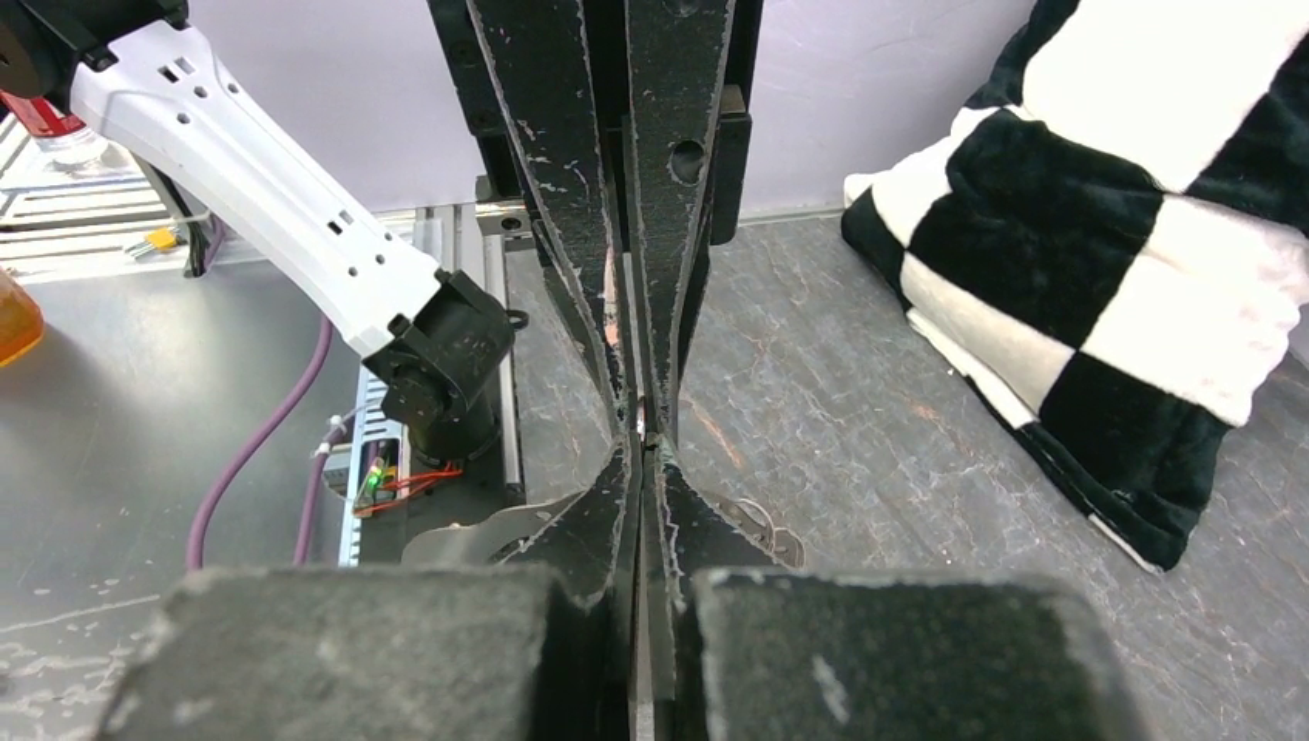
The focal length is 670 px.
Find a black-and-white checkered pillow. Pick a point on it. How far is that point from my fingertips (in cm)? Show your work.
Where the fingertips would meet: pixel (644, 448), depth ≈ 15.0 cm
Black-and-white checkered pillow: pixel (1084, 243), depth ≈ 47.5 cm
Forward = object depth - fingertip depth = 47.5 - 15.0 = 32.5 cm
Right of the fingertips ≈ 31.2 cm
Down from the fingertips ≈ -11.0 cm
Distance = √(forward² + right² + down²) = √(32.5² + 31.2² + (-11.0)²) = 46.4 cm
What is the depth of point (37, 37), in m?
0.308
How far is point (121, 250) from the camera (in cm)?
66.4
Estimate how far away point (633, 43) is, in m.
0.129
